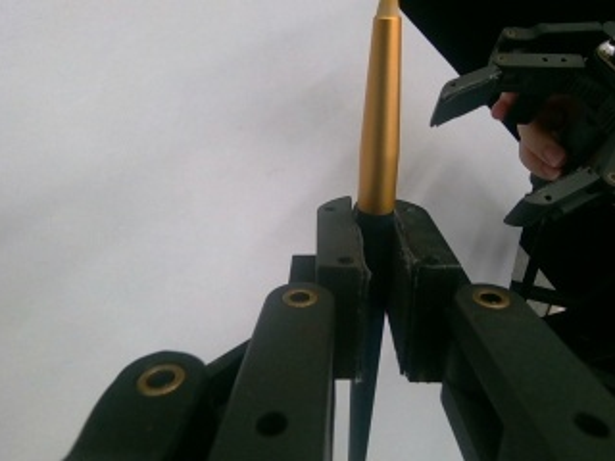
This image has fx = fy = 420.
Relative to the camera, the spot at (218, 304) sits at a depth of 20.0cm.
Relative to the camera, the spot at (494, 252) sits at a depth of 35.1cm.
Relative to the camera, the spot at (335, 133) sits at a depth of 30.3cm.
Relative to the camera, the spot at (200, 177) sits at a depth of 22.5cm.
Relative to the camera, the spot at (160, 269) sits at a depth of 19.2cm.
Relative to the camera, the spot at (64, 116) sits at a depth of 19.9cm.
In this image, the depth of the spot at (120, 45) is roughly 23.3cm.
The straight-line distance between the spot at (200, 177) and the spot at (120, 45) is 8.8cm.
